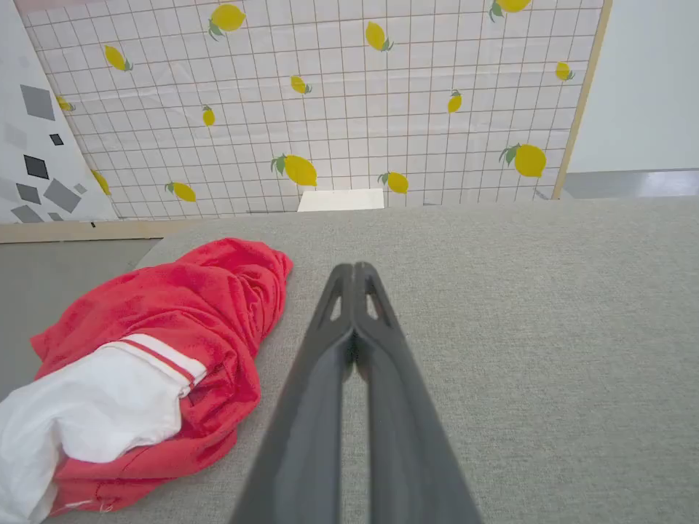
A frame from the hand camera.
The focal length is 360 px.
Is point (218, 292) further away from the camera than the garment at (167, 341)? Yes.
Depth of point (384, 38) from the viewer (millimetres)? Approximately 766 mm.
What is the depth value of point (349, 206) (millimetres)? It's about 935 mm away.
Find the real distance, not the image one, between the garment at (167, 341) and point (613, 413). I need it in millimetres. Roughly 287 mm.
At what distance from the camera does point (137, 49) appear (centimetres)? It's roughly 78.2 cm from the lens.
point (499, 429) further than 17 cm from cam Yes.
